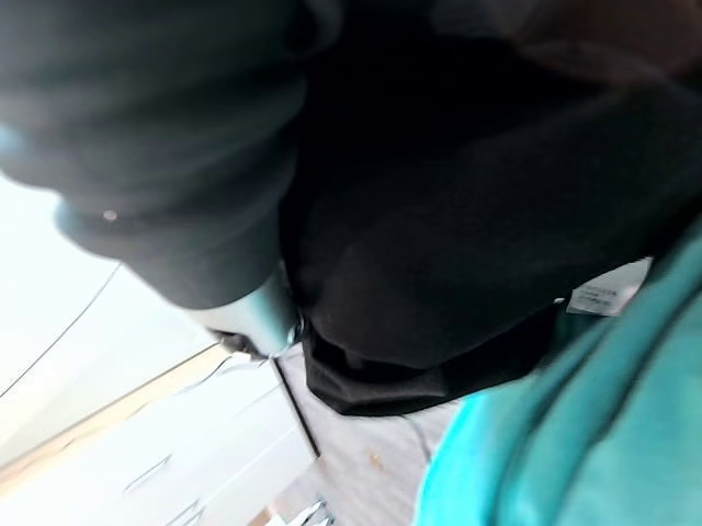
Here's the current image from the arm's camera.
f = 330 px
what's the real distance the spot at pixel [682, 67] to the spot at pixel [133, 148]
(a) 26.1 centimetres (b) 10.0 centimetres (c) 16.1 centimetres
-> (c)
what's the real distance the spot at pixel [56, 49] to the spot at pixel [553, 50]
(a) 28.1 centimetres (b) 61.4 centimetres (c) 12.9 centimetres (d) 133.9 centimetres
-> (c)
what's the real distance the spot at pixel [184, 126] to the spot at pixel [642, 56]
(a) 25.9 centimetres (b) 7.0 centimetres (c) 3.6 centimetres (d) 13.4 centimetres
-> (d)
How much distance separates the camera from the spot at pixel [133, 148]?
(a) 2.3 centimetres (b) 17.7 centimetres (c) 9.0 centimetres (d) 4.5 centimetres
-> (c)
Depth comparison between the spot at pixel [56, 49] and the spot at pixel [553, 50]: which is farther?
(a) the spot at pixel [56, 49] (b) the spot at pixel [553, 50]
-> (b)
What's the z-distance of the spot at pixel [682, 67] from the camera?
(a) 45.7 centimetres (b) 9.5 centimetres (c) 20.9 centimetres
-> (b)
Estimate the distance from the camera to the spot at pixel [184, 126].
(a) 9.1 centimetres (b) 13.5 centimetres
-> (a)
